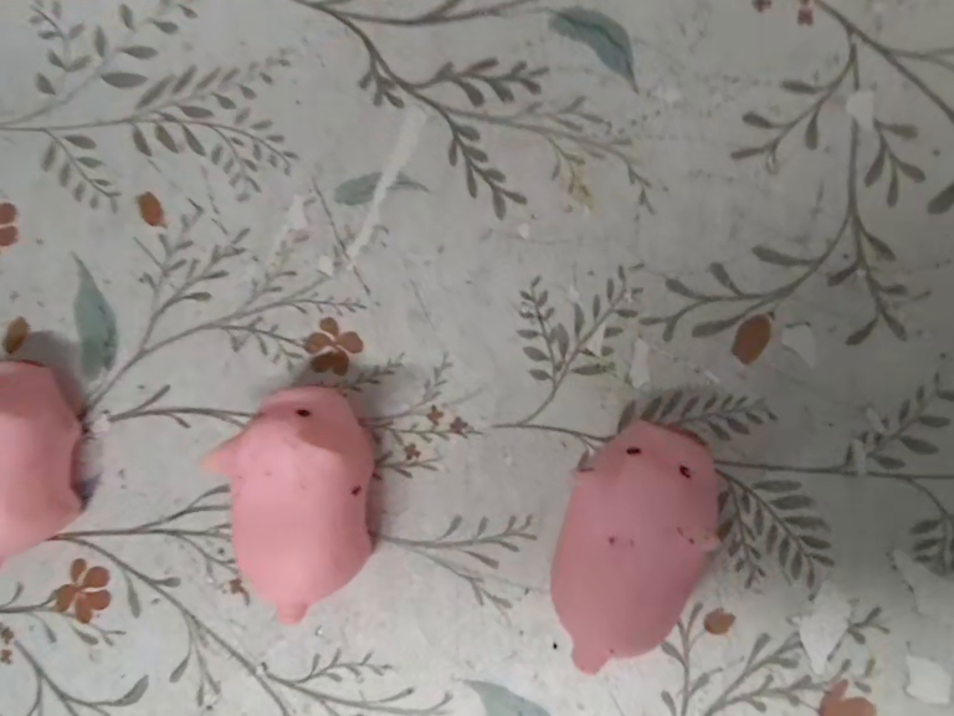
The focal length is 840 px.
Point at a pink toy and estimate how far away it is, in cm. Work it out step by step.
Position in the image: (641, 514)
Opposite edges: (562, 532), (702, 570)
Apparent size = sqrt((702 - 562)^2 + (570 - 532)^2) = 145 px
Actual size ≈ 2.9 cm
Depth = focal length * actual size / apparent size = 840 * 2.9 / 145 = 16.8 cm
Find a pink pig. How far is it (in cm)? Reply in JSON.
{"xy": [4, 431], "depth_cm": 19.6}
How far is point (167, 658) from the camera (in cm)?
21.0
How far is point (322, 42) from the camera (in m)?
0.215
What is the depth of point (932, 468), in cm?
18.3
